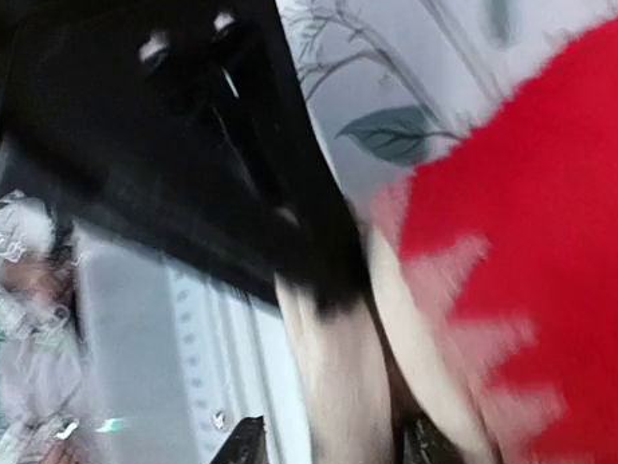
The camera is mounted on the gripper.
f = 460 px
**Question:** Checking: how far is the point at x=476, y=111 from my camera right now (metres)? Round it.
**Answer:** The distance from the camera to the point at x=476, y=111 is 0.09 metres.

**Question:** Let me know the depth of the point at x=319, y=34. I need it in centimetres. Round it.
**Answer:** The point at x=319, y=34 is at a depth of 13 centimetres.

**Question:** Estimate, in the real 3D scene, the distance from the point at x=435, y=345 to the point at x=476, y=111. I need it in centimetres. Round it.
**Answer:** The straight-line distance between the point at x=435, y=345 and the point at x=476, y=111 is 5 centimetres.

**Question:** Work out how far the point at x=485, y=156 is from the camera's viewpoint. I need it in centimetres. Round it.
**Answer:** The point at x=485, y=156 sits 9 centimetres from the camera.

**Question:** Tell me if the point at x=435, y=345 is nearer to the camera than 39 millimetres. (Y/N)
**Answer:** N

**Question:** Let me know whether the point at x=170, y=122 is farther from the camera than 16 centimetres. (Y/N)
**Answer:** N

